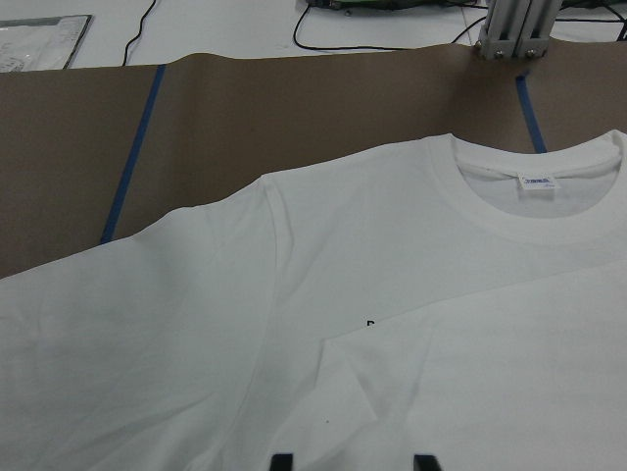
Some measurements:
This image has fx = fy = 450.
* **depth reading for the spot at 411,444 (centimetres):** 29.2
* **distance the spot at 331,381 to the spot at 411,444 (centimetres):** 6.6
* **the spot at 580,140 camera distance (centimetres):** 42.6
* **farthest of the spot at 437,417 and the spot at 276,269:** spot at 276,269
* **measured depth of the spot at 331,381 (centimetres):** 31.9
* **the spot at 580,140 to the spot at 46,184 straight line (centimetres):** 51.8
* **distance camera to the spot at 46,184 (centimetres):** 44.8
